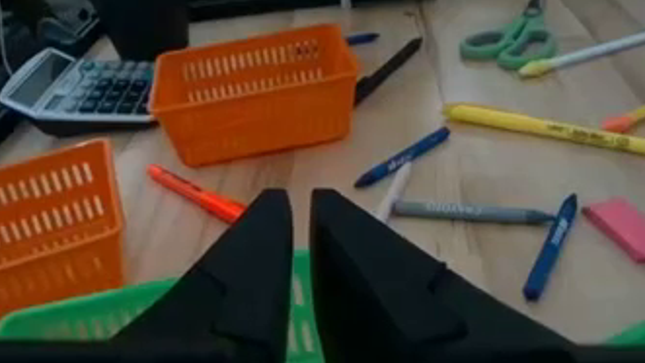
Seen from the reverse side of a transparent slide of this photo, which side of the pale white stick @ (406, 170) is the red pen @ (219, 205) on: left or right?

right

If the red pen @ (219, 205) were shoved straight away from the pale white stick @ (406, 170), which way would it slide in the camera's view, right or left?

left

